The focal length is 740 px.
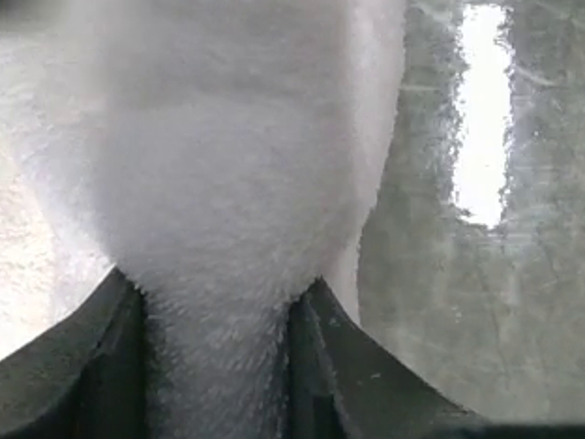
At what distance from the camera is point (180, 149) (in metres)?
0.138

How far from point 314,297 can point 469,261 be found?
0.265ft

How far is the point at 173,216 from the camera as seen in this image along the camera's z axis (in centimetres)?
13.4

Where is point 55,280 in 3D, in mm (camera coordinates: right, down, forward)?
(-60, 15, 183)

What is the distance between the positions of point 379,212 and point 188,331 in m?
0.075

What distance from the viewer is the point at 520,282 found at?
19.1 centimetres

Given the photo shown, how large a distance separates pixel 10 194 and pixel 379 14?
0.098m

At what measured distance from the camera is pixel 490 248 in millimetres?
188

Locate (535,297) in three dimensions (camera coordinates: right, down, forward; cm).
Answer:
(6.2, 2.0, 19.3)

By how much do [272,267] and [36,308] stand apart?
85 millimetres

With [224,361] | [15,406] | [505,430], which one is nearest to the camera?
[505,430]

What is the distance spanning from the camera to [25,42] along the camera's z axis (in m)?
0.158

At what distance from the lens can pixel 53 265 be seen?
18.1cm

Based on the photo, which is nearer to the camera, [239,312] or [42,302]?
[239,312]

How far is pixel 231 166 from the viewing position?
135 mm

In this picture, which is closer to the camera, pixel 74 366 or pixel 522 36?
pixel 74 366

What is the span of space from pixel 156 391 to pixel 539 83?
0.371 feet

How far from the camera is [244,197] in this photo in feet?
0.438

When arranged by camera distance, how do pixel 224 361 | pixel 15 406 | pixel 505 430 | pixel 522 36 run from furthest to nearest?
pixel 522 36
pixel 224 361
pixel 15 406
pixel 505 430

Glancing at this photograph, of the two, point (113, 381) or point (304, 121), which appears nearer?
point (113, 381)

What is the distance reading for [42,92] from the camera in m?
0.159

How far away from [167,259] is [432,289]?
8.5 cm

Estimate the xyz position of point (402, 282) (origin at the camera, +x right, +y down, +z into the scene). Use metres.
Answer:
(0.028, 0.016, 0.192)
